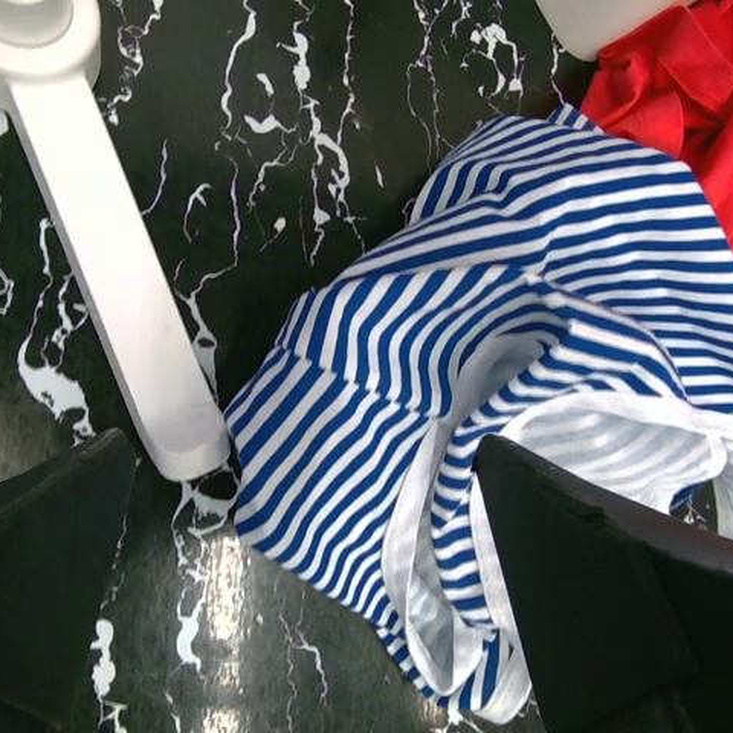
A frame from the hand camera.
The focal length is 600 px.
Operator check: the red garment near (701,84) left or right of TCP?

right

How far must the end effector move forward until its tips are level with the red garment?

about 0.238 metres

